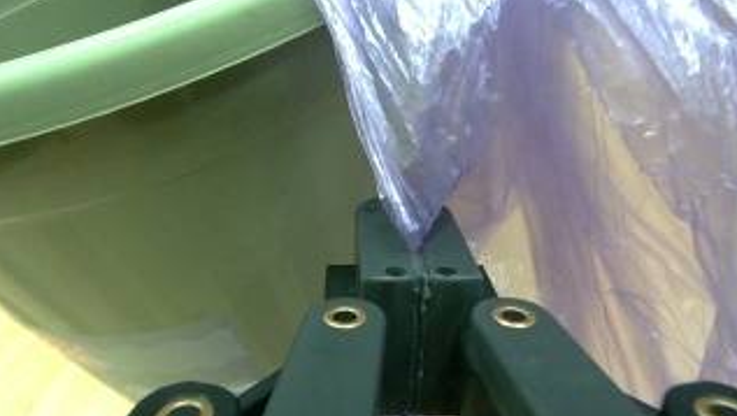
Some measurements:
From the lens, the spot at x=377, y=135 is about 10.0 cm away.
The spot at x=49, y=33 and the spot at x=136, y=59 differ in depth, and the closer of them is the spot at x=136, y=59.
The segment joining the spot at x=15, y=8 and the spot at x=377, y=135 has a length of 21.2 cm.
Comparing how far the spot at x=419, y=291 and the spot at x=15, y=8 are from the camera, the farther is the spot at x=15, y=8.
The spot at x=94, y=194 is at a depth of 9.8 cm.
